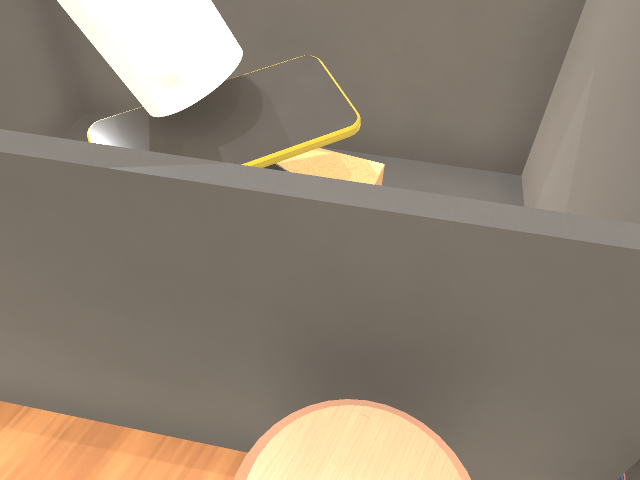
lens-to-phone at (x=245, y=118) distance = 13.1 in
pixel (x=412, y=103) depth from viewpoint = 15.8 in
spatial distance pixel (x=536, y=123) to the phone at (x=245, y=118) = 8.2 in
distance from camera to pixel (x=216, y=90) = 13.6 in
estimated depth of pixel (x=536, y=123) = 15.4 in
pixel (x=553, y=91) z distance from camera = 14.6 in
